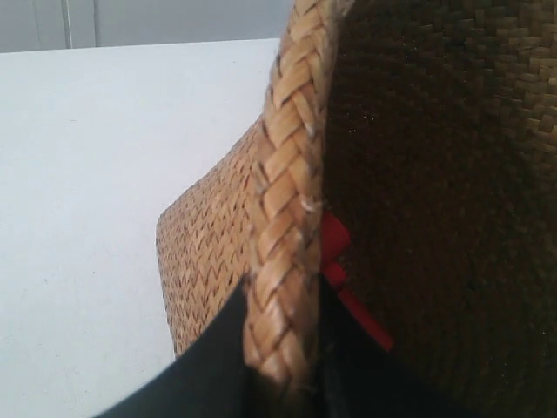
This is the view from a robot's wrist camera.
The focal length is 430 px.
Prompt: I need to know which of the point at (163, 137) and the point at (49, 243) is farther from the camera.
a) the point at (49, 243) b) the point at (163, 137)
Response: b

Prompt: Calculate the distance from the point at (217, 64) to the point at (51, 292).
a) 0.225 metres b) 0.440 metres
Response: b

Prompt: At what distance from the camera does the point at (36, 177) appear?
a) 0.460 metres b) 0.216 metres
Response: a

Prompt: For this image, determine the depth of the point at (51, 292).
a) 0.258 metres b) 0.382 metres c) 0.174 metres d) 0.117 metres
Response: b

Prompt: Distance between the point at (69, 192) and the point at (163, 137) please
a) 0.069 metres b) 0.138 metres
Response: b

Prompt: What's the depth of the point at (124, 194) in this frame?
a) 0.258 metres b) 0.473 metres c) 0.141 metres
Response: b

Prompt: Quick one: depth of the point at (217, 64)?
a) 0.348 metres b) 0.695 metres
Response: b

